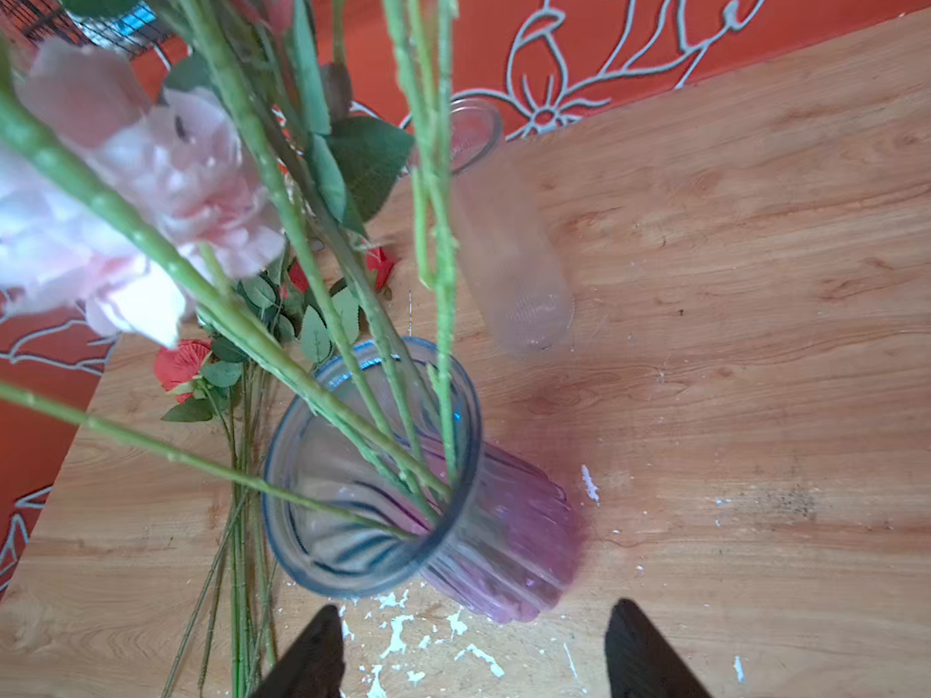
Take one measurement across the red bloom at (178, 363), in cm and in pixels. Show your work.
Physical size ≈ 7.3 cm
Edge pixels: (155, 375), (210, 347)
Size in pixels = √((210 − 155)² + (375 − 347)²) = 62 px
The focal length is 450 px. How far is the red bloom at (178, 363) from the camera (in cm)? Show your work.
Distance from the camera = focal length × physical size ÷ size in pixels = 450 × 7.3 ÷ 62 = 53.0 cm
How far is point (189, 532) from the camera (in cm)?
49.5
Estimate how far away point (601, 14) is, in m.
0.479
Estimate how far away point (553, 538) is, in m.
0.291
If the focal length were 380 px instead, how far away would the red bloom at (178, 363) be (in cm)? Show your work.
Distance from the camera = focal length × physical size ÷ size in pixels = 380 × 7.3 ÷ 62 = 44.7 cm
